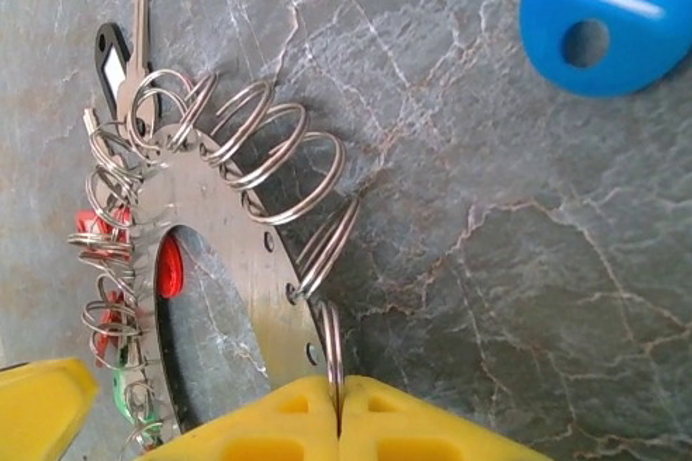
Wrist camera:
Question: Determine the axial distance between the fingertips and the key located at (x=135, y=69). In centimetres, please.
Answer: 11 cm

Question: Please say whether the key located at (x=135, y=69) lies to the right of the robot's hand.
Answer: No

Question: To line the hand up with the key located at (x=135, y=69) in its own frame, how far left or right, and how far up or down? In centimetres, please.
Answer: 7 cm to the left, 3 cm up

